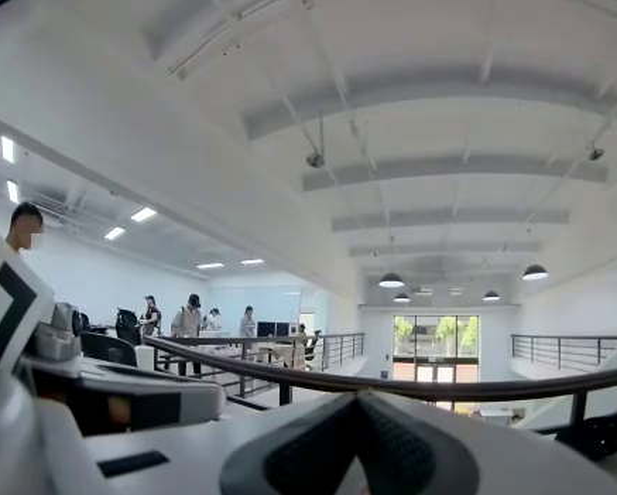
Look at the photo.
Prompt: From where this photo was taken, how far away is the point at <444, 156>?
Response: 115.6 inches

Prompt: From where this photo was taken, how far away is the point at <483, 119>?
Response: 83.6 inches

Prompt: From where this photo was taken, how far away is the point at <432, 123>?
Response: 97.1 inches

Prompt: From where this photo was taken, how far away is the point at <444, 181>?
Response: 132.1 inches

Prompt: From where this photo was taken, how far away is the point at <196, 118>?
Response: 88.1 inches

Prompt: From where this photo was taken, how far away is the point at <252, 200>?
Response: 121.6 inches

